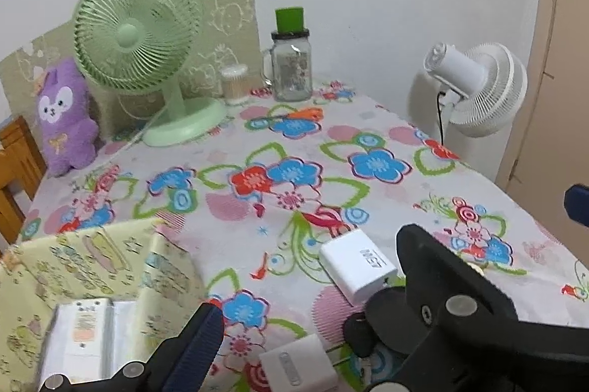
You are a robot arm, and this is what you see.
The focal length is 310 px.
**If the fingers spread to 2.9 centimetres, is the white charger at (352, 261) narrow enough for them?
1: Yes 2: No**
2: No

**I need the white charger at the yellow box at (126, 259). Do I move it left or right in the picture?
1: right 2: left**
2: left

